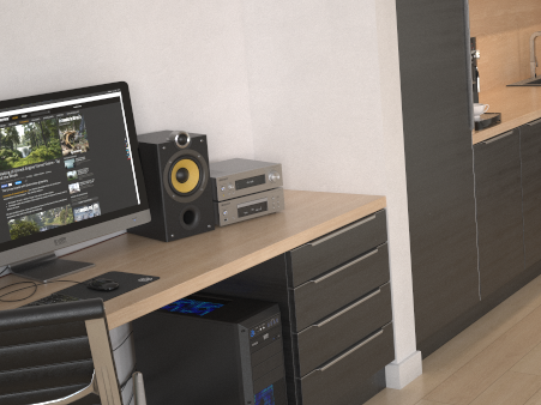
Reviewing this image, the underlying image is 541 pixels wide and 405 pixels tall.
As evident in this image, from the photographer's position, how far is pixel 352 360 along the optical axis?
3790 millimetres

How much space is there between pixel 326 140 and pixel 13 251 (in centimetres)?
137

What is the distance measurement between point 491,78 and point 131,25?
2.94 m

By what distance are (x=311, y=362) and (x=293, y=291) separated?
0.89ft

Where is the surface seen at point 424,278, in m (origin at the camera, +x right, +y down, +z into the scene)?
(0.61, 0.30, 4.20)

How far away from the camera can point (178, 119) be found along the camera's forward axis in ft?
12.7

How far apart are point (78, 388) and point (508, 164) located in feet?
9.97

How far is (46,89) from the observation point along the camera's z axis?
3.35 m

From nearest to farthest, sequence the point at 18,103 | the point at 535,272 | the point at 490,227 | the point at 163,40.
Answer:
1. the point at 18,103
2. the point at 163,40
3. the point at 490,227
4. the point at 535,272

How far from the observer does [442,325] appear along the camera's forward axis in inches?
171

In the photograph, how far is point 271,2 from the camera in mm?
4027

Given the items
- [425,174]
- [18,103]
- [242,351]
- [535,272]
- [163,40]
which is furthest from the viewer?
[535,272]

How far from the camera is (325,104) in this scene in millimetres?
3986

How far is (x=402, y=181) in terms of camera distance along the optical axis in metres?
4.00

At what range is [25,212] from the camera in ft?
10.2

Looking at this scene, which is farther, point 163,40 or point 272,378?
point 163,40

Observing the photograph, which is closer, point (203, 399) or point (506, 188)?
point (203, 399)

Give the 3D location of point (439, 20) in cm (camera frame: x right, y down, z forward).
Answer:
(67, -72, 418)

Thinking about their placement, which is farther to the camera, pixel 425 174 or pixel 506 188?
pixel 506 188

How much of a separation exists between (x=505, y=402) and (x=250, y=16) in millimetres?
1737

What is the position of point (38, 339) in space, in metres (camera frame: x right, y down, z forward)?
(-0.45, 0.27, 2.13)

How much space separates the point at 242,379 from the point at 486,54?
3.20 m

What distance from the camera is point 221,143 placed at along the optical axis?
160 inches
